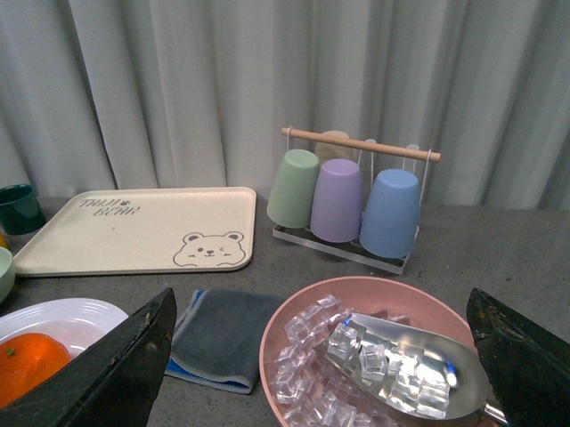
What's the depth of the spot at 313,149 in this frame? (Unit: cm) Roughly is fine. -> That's 62 centimeters.
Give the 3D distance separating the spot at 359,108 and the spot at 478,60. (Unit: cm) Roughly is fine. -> It comes to 22 centimeters.
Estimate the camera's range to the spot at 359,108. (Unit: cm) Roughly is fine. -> Estimated at 64 centimeters.
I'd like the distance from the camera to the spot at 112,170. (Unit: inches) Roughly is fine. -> About 29 inches.
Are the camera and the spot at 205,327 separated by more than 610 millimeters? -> no
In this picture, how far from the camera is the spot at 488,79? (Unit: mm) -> About 623 millimeters from the camera.
